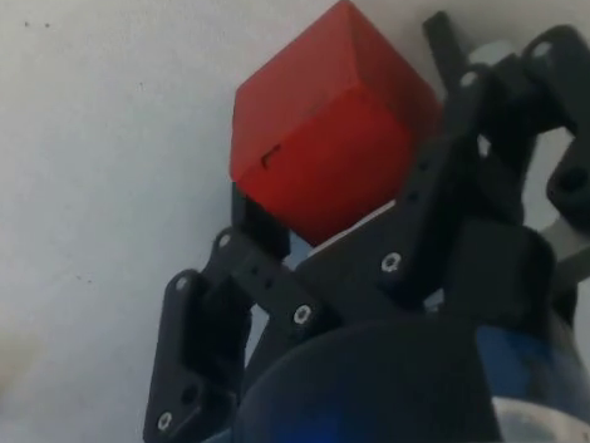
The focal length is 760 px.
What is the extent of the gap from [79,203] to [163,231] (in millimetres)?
35

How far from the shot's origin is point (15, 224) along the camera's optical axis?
0.990 feet

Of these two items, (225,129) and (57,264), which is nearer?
(225,129)

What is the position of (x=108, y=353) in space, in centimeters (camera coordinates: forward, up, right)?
(35.6, -6.2, -8.8)

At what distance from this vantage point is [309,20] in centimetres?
24.6

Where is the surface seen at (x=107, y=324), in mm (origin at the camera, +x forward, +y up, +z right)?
(343, -47, -85)

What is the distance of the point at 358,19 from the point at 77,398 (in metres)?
0.244

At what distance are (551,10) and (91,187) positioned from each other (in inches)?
6.83

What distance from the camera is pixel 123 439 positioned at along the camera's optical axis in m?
0.404

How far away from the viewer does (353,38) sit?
222 millimetres

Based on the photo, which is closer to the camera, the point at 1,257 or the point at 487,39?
the point at 487,39

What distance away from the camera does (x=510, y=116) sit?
196mm

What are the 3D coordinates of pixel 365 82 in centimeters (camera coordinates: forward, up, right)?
(20.9, 3.8, 1.9)

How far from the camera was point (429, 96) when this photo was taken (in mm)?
255

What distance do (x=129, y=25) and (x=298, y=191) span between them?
0.261 ft

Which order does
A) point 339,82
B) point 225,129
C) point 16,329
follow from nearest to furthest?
point 339,82 < point 225,129 < point 16,329

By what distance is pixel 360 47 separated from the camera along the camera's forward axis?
0.222 m

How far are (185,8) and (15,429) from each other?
26.0cm

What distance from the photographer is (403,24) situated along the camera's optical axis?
0.248 meters

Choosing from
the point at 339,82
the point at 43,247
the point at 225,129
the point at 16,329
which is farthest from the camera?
the point at 16,329

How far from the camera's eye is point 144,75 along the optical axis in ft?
0.848

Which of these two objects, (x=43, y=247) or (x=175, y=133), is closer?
(x=175, y=133)

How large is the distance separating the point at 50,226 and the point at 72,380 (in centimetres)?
10.2
